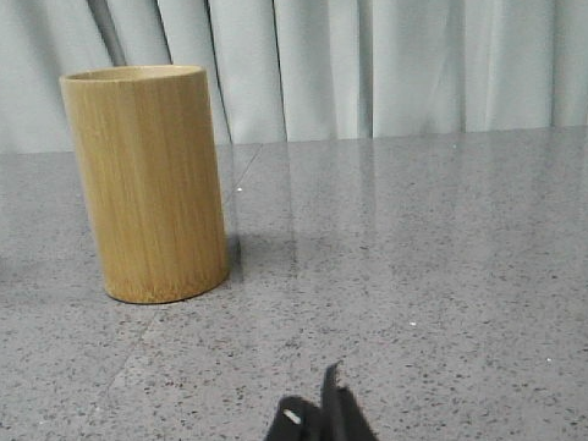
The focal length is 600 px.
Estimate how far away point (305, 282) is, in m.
0.38
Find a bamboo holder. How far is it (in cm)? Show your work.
Pixel: (141, 121)
Endpoints: (86, 193), (216, 172)
Size in pixels = √((216 - 86)² + (193 - 172)²) = 132 px
Actual size ≈ 7.5 cm
Depth = focal length · actual size / size in pixels = 600 · 7.5 / 132 = 34.1 cm
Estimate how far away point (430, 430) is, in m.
0.24
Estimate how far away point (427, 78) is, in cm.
72.3
